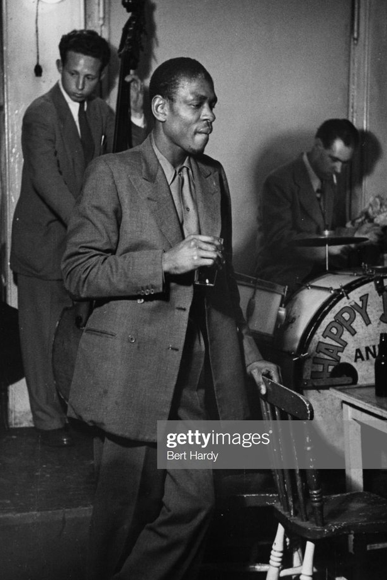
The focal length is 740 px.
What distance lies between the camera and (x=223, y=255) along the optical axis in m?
2.27

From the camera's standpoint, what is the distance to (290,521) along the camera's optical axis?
92.1 inches

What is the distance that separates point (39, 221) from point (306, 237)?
1.27 m

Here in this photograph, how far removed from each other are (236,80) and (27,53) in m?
1.06

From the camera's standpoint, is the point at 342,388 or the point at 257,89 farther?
the point at 257,89

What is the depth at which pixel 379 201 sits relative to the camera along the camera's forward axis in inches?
164

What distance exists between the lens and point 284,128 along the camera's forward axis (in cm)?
417

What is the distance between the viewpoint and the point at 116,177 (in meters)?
2.27

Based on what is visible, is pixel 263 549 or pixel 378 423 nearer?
pixel 378 423

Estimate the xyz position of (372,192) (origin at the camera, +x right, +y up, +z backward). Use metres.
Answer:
(1.08, 0.59, -4.48)

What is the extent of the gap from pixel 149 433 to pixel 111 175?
2.59 feet

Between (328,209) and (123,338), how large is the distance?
8.18ft

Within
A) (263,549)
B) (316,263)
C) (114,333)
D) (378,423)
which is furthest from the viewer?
(316,263)

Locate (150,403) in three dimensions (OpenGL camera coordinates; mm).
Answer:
(-131, -343, -2231)

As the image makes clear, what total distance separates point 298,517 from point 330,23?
2791 mm

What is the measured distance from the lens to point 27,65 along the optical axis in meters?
3.62

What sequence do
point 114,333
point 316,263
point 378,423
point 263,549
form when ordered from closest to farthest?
point 114,333 → point 378,423 → point 263,549 → point 316,263

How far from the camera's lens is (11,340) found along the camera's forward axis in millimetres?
3730

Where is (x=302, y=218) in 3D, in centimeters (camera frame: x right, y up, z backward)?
(63, 41, -430)

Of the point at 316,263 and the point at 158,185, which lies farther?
the point at 316,263

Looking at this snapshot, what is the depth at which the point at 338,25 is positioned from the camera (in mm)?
4092

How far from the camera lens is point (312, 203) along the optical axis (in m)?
4.30

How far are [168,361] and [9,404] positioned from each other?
1.85 m
